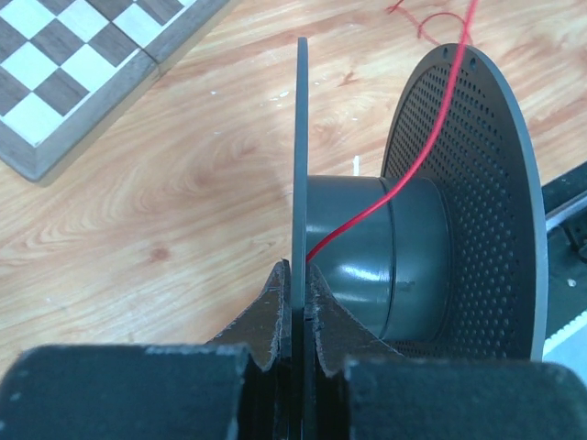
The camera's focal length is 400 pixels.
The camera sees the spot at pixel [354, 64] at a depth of 426 millimetres.
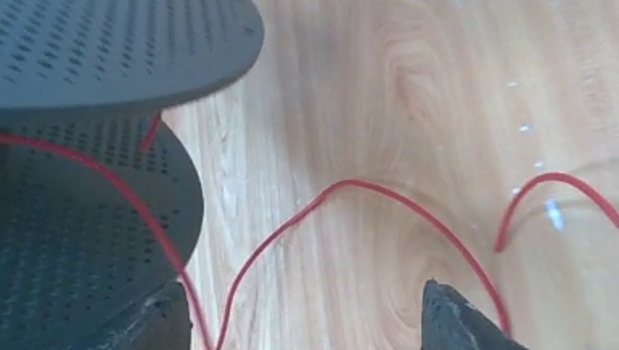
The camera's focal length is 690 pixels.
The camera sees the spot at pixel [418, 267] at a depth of 210 millimetres.
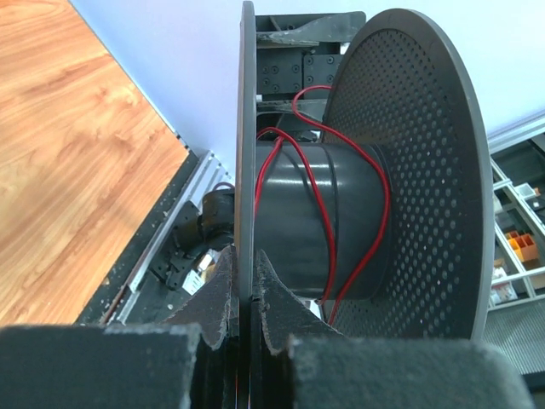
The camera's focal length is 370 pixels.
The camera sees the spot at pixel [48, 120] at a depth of 526 millimetres.
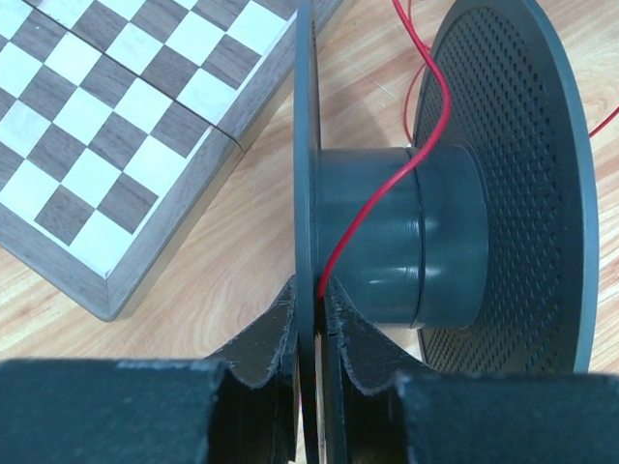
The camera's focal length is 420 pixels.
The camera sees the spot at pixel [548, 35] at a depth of 121 millimetres.
